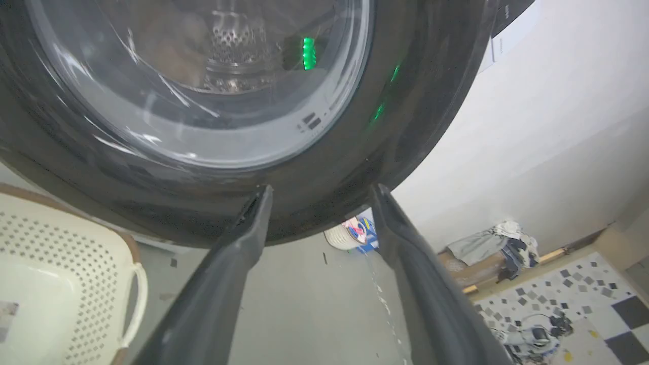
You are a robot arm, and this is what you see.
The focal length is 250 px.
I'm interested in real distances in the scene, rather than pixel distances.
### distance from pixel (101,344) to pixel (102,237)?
~15.1 centimeters

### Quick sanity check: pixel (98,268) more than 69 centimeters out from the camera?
Nope

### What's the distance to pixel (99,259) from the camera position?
~38.1 centimeters

